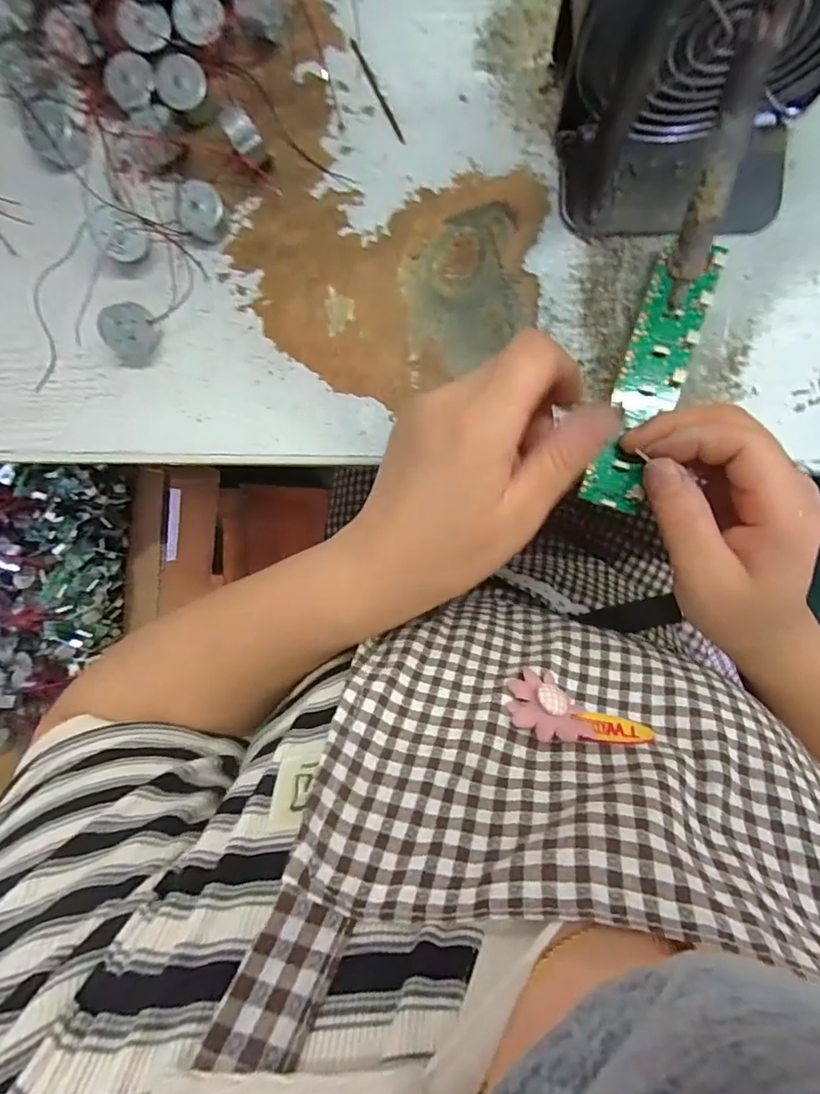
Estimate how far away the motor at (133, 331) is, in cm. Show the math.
Edge pixels: (130, 301), (130, 368)
Physical size ≈ 3.4 cm
Apparent size = 368 − 301 = 67 px
Focal length ≈ 510 px
Depth = focal length × physical size ÷ apparent size = 510 × 3.4 ÷ 67 = 25.9 cm
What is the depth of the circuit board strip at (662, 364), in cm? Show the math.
Edge pixels: (715, 246), (626, 513)
Physical size ≈ 13.8 cm
Apparent size = √((715 − 626)² + (513 − 246)²) = 281 px
Depth = focal length × physical size ÷ apparent size = 510 × 13.8 ÷ 281 = 25.0 cm
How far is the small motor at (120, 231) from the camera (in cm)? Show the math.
Edge pixels: (92, 235), (149, 235)
Physical size ≈ 2.9 cm
Apparent size = 149 − 92 = 57 px
Depth = focal length × physical size ÷ apparent size = 510 × 2.9 ÷ 57 = 25.9 cm
